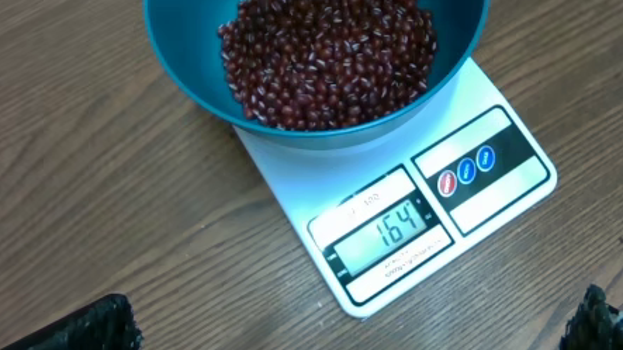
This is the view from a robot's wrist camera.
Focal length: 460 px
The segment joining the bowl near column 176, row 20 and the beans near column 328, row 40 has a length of 8.1 cm.
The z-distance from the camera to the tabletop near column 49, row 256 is 30.0 cm.
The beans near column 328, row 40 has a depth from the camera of 25.6 cm.
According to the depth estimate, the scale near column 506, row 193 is 26.2 cm from the camera.
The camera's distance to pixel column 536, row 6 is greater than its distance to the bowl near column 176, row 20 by 6.9 cm.
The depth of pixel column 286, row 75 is 25.9 cm.
